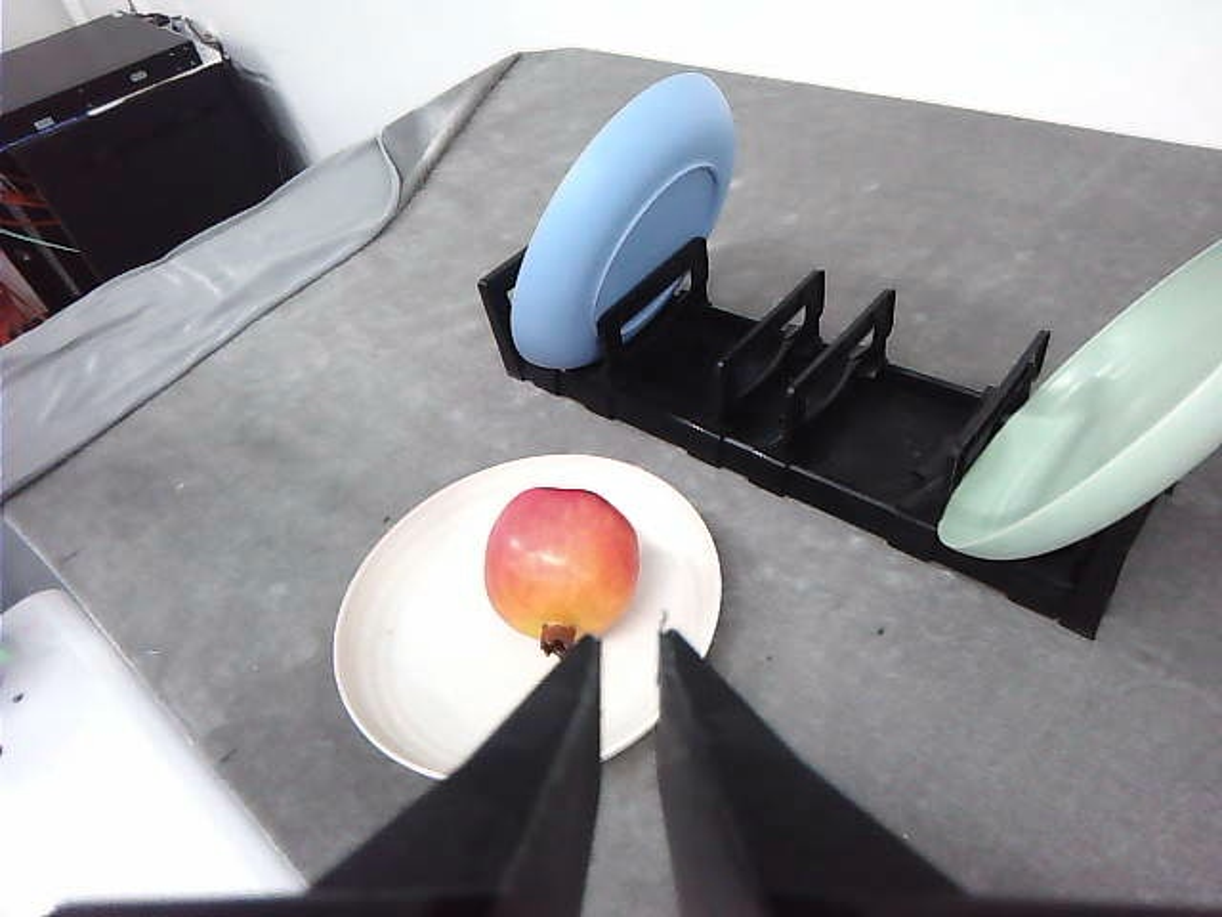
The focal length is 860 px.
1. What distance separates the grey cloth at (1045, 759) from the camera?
Approximately 37.1 centimetres
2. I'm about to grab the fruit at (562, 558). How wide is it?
Approximately 7.9 centimetres
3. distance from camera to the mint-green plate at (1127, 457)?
Approximately 30.5 centimetres
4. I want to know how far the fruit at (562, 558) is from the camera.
Approximately 40.9 centimetres
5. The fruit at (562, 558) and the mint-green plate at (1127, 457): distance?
Approximately 23.6 centimetres
